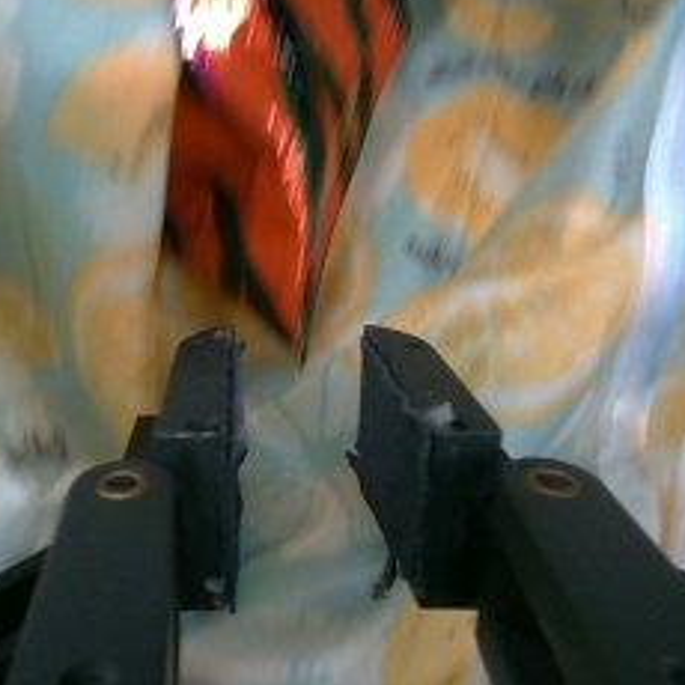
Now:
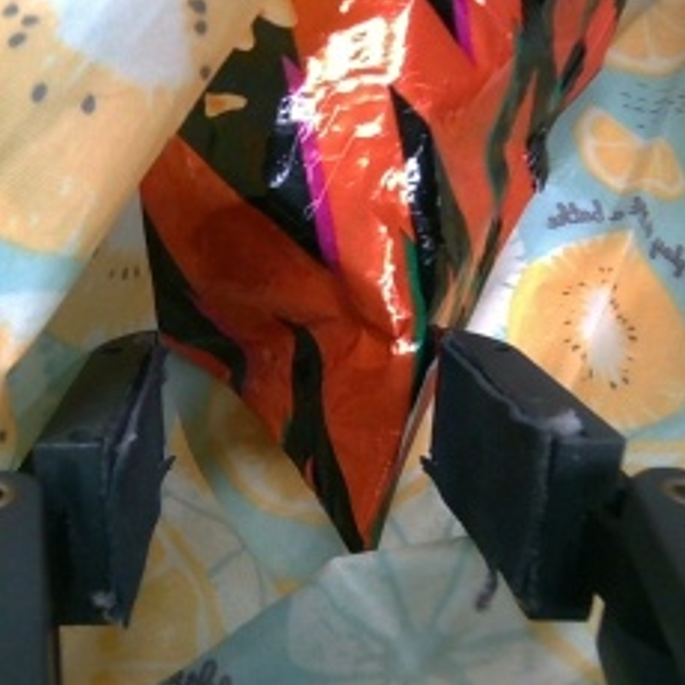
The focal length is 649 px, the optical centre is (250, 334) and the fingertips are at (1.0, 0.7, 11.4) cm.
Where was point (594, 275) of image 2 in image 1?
[473, 123]
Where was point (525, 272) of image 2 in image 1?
[412, 130]
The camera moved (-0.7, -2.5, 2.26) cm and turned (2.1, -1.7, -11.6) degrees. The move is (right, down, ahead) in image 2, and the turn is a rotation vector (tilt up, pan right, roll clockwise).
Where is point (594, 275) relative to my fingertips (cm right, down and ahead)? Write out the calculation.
Match in image 1: (473, 123)
Lens distortion: small
Corrected for the turn = (473, 123) rotated by (-2.1, 1.7, 11.6) degrees = (528, 197)
Parallax in y = 197 − 275 = -78 px
Pixels from centre = 197 − 334 = -137 px
Depth = (focal length × move down − pixels from centre × move ahead) ÷ parallax = (649 × (-2.5) − (-137) × 2.26) ÷ (-78) = (-1622.5 − (-309.62)) ÷ (-78) = -1312.88 ÷ (-78) = 16.8 cm
Right of the camera = (x − centre x) × depth ÷ focal length = (594 − 250) × 16.8 ÷ 649 = 8.9 cm
Down from the camera = (y − centre y) × depth ÷ focal length = (275 − 334) × 16.8 ÷ 649 = -1.5 cm
Offset = (right, down, depth) − fingertips = (8.9, -1.5, 16.8) − (1.0, 0.7, 11.4) = (7.9, -2.2, 5.4) cm
Between the fingers? no
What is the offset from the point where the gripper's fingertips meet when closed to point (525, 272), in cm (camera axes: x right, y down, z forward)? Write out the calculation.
Match in image 1: (412, 130)
Lens distortion: small
Corrected for the turn = (412, 130) rotated by (-2.1, 1.7, 11.6) degrees = (466, 192)
Parallax in y = 192 − 272 = -80 px
Pixels from centre = 192 − 334 = -142 px
Depth = (focal length × move down − pixels from centre × move ahead) ÷ parallax = (649 × (-2.5) − (-142) × 2.26) ÷ (-80) = (-1622.5 − (-320.92)) ÷ (-80) = -1301.58 ÷ (-80) = 16.3 cm
Right of the camera = (x − centre x) × depth ÷ focal length = (525 − 250) × 16.3 ÷ 649 = 6.9 cm
Down from the camera = (y − centre y) × depth ÷ focal length = (272 − 334) × 16.3 ÷ 649 = -1.6 cm
Offset = (right, down, depth) − fingertips = (6.9, -1.6, 16.3) − (1.0, 0.7, 11.4) = (5.9, -2.3, 4.9) cm
Between the fingers? no
